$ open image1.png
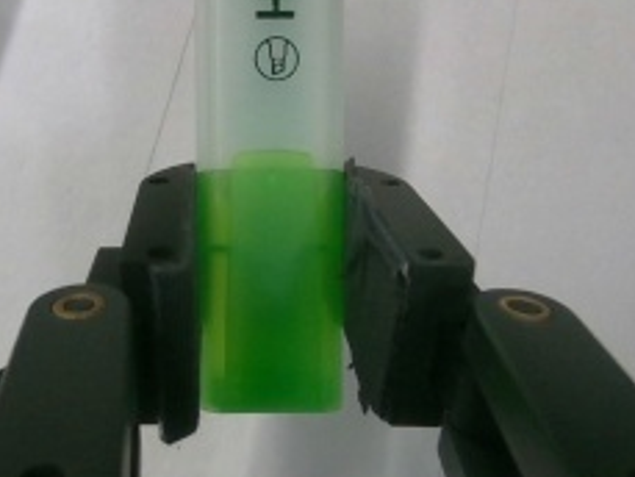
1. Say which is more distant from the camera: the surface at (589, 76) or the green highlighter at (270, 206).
the surface at (589, 76)
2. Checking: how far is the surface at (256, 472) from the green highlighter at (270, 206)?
8.4 centimeters
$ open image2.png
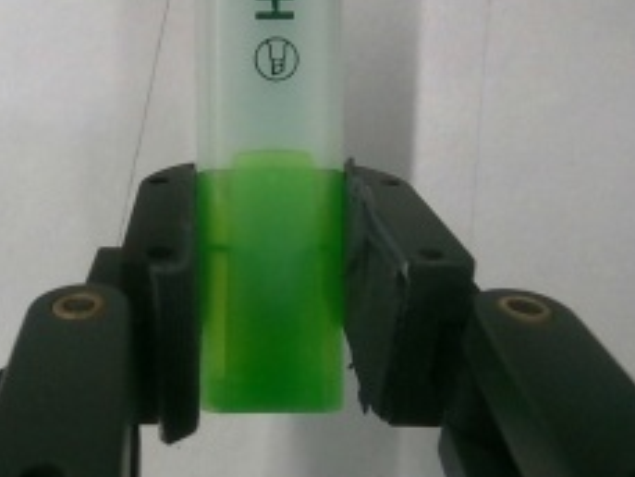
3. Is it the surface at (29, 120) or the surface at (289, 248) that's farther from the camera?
the surface at (29, 120)
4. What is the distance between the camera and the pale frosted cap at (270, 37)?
9.2 centimeters
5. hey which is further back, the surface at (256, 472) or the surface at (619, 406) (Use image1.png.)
the surface at (256, 472)
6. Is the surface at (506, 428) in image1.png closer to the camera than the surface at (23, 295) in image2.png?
yes
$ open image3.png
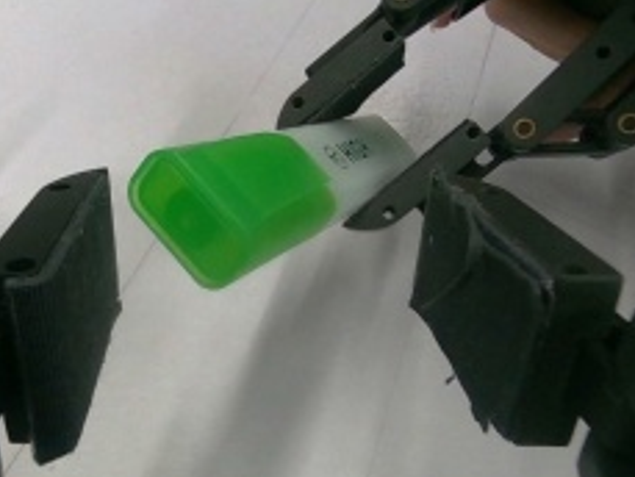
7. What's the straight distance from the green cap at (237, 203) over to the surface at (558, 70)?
9.4 centimeters
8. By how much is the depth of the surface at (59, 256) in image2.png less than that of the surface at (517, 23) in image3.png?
5.0 centimeters
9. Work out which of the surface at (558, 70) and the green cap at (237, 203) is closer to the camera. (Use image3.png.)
the green cap at (237, 203)
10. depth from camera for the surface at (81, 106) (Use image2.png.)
17.4 centimeters
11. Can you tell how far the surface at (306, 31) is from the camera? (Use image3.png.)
30.1 centimeters
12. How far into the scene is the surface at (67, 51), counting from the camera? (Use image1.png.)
18.3 centimeters
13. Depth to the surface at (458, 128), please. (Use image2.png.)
16.7 centimeters
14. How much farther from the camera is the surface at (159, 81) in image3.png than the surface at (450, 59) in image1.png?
7.0 centimeters
